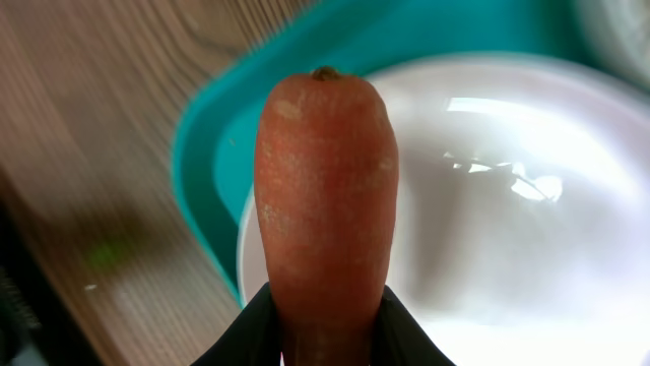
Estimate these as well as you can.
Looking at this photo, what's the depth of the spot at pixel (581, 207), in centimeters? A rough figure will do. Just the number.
13
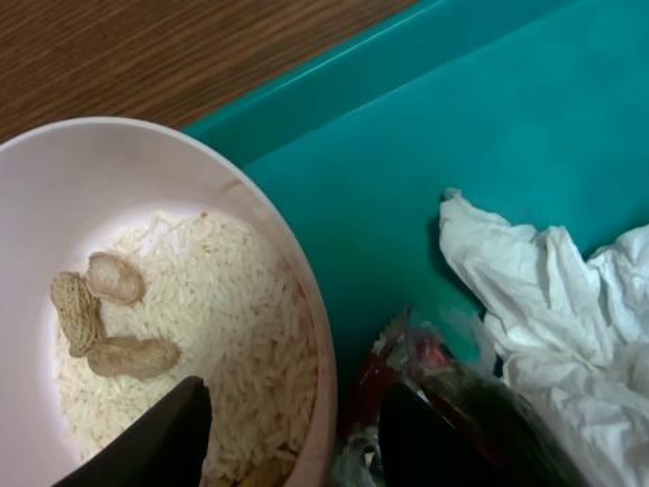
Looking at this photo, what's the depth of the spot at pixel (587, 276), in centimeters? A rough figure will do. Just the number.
11
